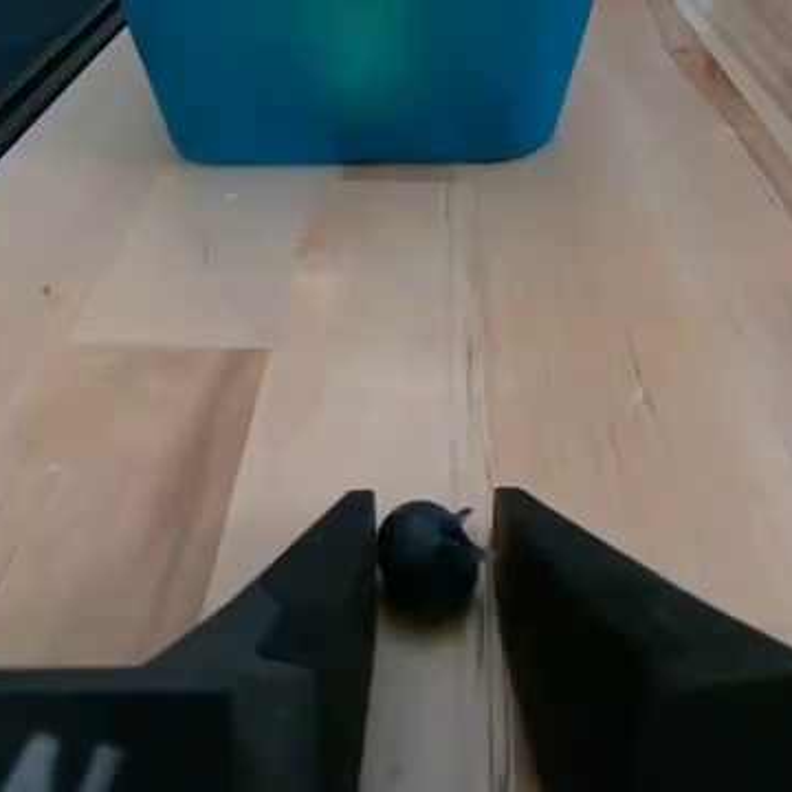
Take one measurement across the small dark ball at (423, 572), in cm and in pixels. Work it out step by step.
True size ≈ 1.6 cm
Edge pixels: (414, 616), (439, 505)
Size in the image = √((439 − 414)² + (616 − 505)²) = 114 px
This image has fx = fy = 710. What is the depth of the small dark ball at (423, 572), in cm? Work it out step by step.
Distance from the camera = focal length × true size ÷ size in the image = 710 × 1.6 ÷ 114 = 10.0 cm
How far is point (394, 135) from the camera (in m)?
0.193
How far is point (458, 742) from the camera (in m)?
0.091
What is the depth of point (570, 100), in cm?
23.4
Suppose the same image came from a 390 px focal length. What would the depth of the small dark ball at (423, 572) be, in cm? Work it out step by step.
Distance from the camera = focal length × true size ÷ size in the image = 390 × 1.6 ÷ 114 = 5.5 cm
